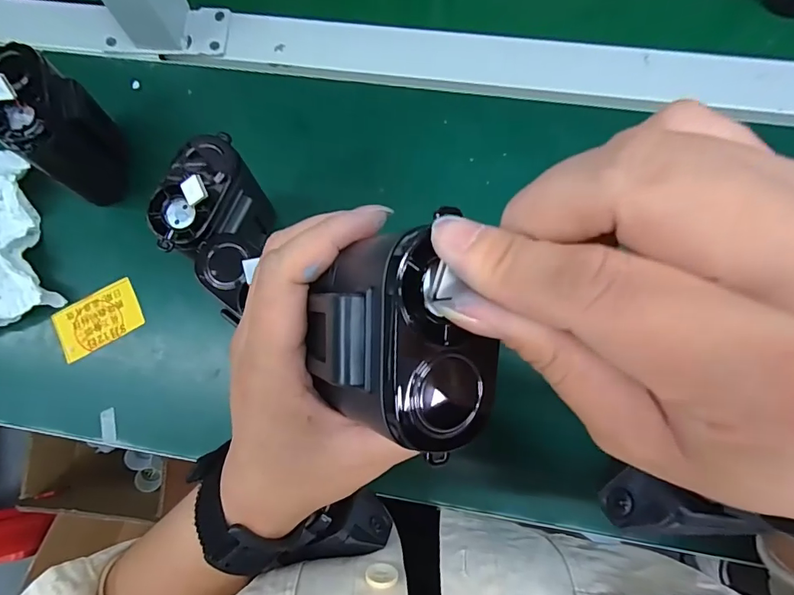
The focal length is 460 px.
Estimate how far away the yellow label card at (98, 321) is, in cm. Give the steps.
Endpoints: (59, 340), (138, 299)
Actual size ≈ 6.6 cm
Apparent size = sqrt((138 - 59)^2 + (340 - 299)^2) = 89 px
Distance = focal length * actual size / apparent size = 460 * 6.6 / 89 = 34.1 cm
